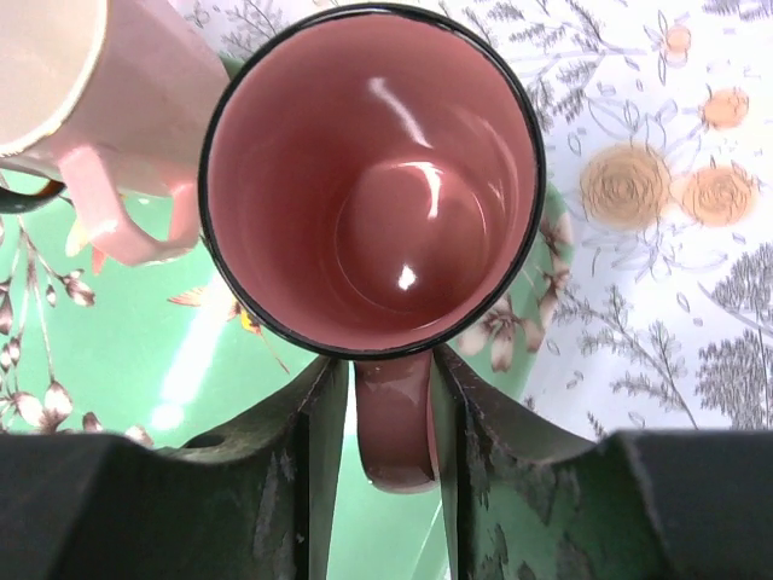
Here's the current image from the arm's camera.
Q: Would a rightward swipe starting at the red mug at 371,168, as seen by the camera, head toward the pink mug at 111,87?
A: No.
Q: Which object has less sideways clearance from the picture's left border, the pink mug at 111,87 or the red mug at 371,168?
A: The pink mug.
